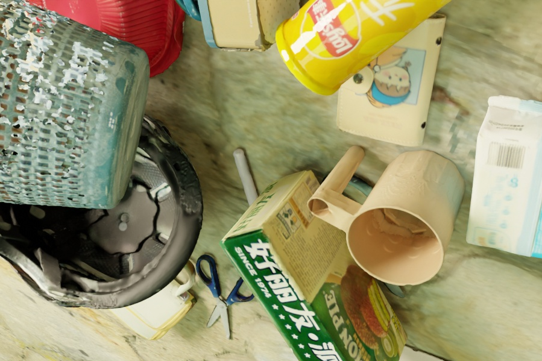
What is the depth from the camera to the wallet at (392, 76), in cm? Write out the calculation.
Edge pixels: (436, 13), (411, 147)
Physical size across the line of sight: about 11.9 cm
Size in the image = sqrt((436 - 411)^2 + (147 - 13)^2) = 136 px
Focal length: about 550 px
Depth = focal length * physical size / size in the image = 550 * 11.9 / 136 = 48.1 cm
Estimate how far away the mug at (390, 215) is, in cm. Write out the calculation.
Edge pixels: (307, 201), (461, 201)
Physical size across the line of sight: about 14.1 cm
Size in the image = 461 - 307 = 154 px
Depth = focal length * physical size / size in the image = 550 * 14.1 / 154 = 50.4 cm
